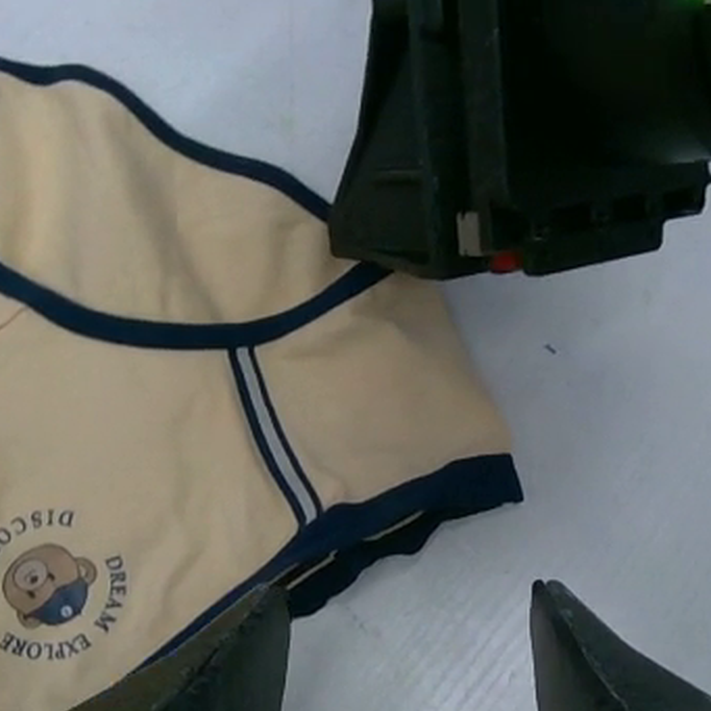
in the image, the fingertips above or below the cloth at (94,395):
below
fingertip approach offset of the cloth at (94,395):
9.2 centimeters
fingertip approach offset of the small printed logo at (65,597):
4.0 centimeters
